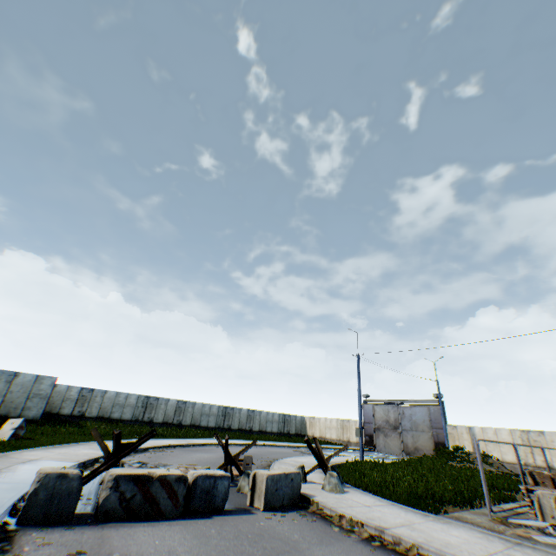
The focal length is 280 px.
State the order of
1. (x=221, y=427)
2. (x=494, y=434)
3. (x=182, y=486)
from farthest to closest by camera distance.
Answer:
(x=221, y=427)
(x=494, y=434)
(x=182, y=486)

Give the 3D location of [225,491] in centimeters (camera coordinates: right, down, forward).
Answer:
(-140, 569, 741)

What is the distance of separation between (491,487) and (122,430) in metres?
25.8

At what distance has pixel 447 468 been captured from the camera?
1730 cm

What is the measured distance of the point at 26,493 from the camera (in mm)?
6625

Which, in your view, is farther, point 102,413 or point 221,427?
point 221,427

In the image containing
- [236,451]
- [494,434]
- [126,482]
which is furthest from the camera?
[494,434]

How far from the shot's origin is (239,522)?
6.68 m

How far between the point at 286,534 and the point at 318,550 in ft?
3.01

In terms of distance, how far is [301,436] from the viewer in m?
46.4

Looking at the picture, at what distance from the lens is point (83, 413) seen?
3047 cm

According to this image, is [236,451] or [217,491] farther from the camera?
[236,451]

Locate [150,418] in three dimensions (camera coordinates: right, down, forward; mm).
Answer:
(-15637, 17238, 34156)

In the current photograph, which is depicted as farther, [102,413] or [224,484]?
[102,413]

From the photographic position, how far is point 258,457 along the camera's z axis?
18.7 metres

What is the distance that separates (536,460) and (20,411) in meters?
41.9

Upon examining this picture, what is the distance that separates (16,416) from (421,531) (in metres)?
24.6

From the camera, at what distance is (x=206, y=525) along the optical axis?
6.31 m

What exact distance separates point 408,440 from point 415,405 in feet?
13.6

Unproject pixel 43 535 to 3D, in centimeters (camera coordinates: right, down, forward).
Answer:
(-425, 468, 505)

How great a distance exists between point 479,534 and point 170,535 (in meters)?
7.47

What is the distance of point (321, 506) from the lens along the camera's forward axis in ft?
27.3

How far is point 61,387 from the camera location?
98.5 ft
